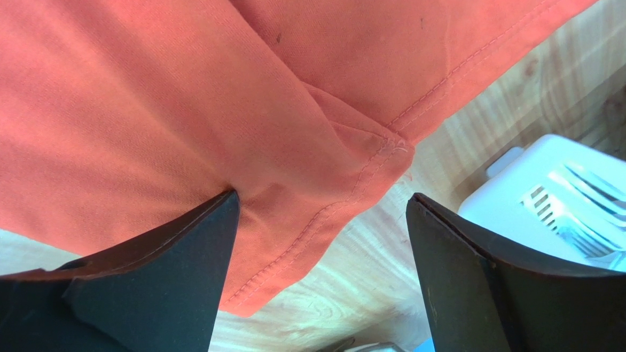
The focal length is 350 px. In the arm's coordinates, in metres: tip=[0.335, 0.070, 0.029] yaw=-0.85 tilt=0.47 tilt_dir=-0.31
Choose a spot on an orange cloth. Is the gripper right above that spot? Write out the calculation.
Orange cloth: pixel (187, 83)
Where the gripper would land: (312, 185)
Gap right in the image ≈ -0.040 m
Gap up in the image ≈ 0.055 m
Image right, in the arm's axes = (cos(yaw), sin(yaw)) = (cos(-0.85), sin(-0.85)) = (0.660, -0.751)
Image up, in the arm's axes = (-sin(yaw), cos(yaw)) = (0.751, 0.660)
Move = gap right × image right + gap up × image up = -0.040 × (0.660, -0.751) + 0.055 × (0.751, 0.660) = (0.015, 0.066) m
Goal = tip + move = (0.335, 0.070) + (0.015, 0.066) = (0.350, 0.136) m
Distance to move = √(0.015² + 0.066²) = 0.068 m
Lined up (within 0.02 m)? 0.068 ≥ 0.02, so no
